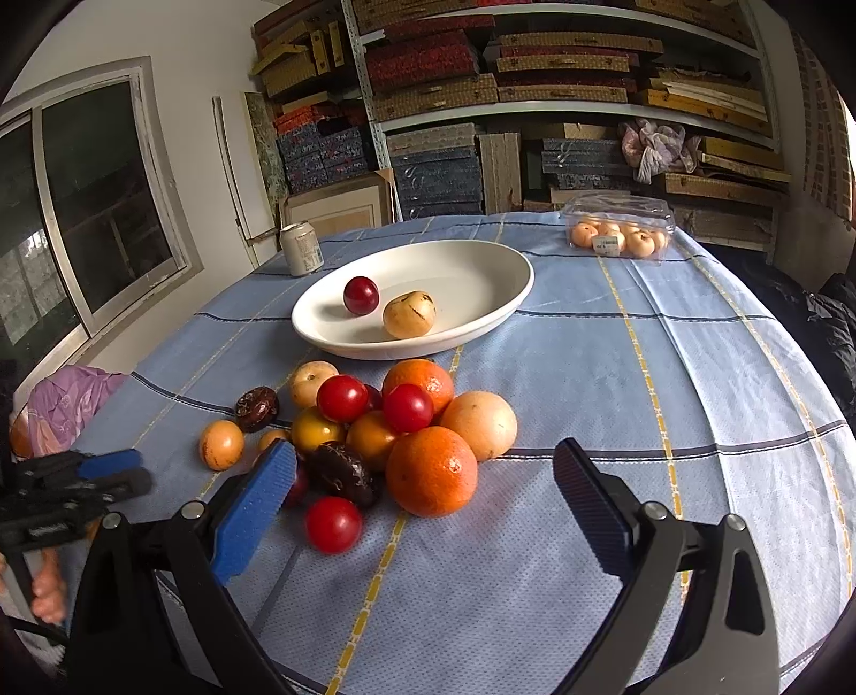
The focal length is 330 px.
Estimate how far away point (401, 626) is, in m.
0.115
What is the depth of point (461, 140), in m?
1.181
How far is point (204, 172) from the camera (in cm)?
111.0
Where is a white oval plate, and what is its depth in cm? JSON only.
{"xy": [476, 283], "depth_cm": 37.4}
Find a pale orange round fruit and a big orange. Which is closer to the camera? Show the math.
Pale orange round fruit: pixel (482, 418), depth ≈ 18.2 cm
Big orange: pixel (432, 469), depth ≈ 14.6 cm
Depths: 14.6 < 18.2
Closer: big orange
